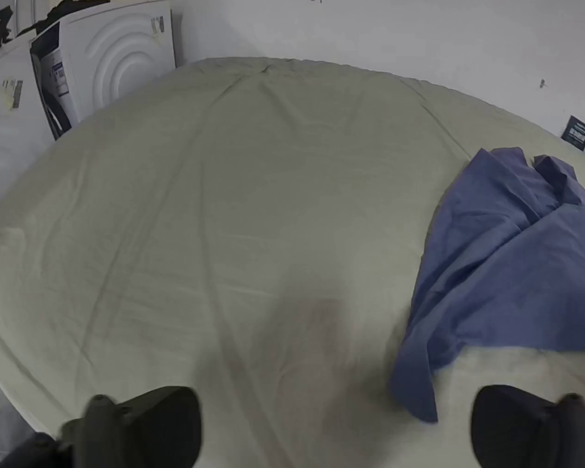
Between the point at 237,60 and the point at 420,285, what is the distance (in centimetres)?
100.4

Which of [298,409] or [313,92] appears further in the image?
[313,92]

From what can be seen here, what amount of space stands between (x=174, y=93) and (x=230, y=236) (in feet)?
1.746

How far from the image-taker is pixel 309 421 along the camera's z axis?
5.20 inches

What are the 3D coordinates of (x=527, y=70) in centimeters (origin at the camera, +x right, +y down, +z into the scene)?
(90.7, -72.8, 64.3)

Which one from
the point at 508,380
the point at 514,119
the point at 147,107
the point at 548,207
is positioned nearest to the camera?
the point at 508,380

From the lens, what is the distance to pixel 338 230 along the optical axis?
0.780ft

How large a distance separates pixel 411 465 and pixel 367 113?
0.496m

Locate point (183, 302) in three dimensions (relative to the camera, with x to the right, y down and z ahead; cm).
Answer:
(-8.6, 5.1, 19.1)

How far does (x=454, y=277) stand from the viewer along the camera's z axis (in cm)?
18.5

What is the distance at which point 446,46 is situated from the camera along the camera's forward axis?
0.738m

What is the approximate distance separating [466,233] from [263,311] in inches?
8.10

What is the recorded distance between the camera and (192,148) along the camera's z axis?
0.349 metres

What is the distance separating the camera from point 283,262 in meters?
0.214

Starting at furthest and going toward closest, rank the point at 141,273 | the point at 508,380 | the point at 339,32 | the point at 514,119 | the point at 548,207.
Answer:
the point at 339,32, the point at 514,119, the point at 548,207, the point at 141,273, the point at 508,380

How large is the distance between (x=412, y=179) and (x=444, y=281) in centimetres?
15.7

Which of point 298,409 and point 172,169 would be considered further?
point 172,169

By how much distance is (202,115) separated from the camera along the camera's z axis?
0.431m

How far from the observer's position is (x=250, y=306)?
188 mm

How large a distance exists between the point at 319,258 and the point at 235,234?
80mm

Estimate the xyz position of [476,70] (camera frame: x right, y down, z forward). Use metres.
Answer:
(0.690, -0.695, 0.748)

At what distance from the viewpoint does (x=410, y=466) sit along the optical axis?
105mm
